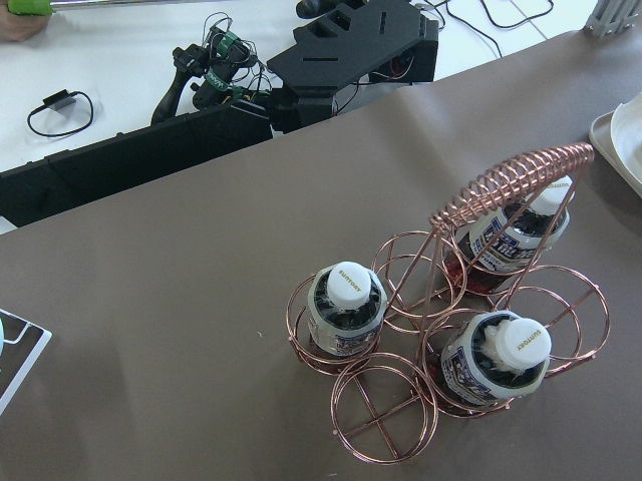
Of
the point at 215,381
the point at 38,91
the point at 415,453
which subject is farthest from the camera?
the point at 38,91

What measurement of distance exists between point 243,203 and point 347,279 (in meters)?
0.321

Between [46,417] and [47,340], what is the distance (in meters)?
0.088

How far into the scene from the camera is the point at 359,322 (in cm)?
34.7

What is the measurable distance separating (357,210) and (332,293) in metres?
0.287

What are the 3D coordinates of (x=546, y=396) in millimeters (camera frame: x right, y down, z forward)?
(234, 160, 486)

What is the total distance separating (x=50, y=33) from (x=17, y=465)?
818 mm

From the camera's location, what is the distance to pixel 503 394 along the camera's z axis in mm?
328

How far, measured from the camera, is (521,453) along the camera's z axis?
0.463m

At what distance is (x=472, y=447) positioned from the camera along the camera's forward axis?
469 millimetres

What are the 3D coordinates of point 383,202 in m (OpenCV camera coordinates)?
(0.080, -0.052, 0.600)

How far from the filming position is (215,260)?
1.895 feet

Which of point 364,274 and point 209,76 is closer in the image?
point 364,274

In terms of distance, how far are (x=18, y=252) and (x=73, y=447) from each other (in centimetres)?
26.5

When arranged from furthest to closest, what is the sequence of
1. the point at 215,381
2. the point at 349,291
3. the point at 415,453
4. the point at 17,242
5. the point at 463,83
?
the point at 463,83, the point at 17,242, the point at 215,381, the point at 415,453, the point at 349,291

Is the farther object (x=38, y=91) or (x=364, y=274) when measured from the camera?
(x=38, y=91)

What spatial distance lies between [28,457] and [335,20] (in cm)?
70.9

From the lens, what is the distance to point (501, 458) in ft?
1.519

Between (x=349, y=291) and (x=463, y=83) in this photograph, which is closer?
(x=349, y=291)

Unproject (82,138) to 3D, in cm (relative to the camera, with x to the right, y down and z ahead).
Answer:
(-40.9, -17.9, 79.9)

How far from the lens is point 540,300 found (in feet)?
1.746

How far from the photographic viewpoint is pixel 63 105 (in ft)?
2.731

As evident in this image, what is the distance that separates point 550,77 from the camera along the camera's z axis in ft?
2.215
